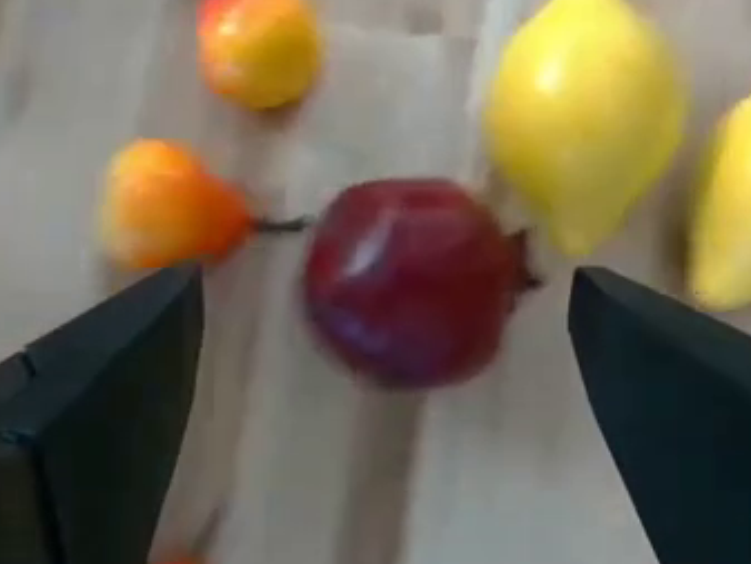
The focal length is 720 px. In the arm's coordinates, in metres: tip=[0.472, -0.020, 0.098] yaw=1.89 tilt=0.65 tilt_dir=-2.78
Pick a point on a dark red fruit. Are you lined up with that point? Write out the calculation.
Dark red fruit: pixel (415, 279)
Where the gripper would land, going straight down: (385, 329)
Offset right in the picture: about 0.006 m
Offset up in the picture: about 0.009 m
Picture right, in the arm's axes = (cos(yaw), sin(yaw)) = (cos(1.89), sin(1.89)) = (-0.314, 0.949)
Picture up, in the arm's axes = (-sin(yaw), cos(yaw)) = (-0.949, -0.314)
Move = offset right * picture right + offset up * picture up = 0.006 * (-0.314, 0.949) + 0.009 * (-0.949, -0.314) = (-0.010, 0.003) m
New position = tip + move = (0.472, -0.020) + (-0.010, 0.003) = (0.462, -0.017) m
Length of the move = sqrt((-0.010)^2 + 0.003^2) = 0.010 m
Lined up (within 0.02 m)? 0.010 < 0.02, so yes
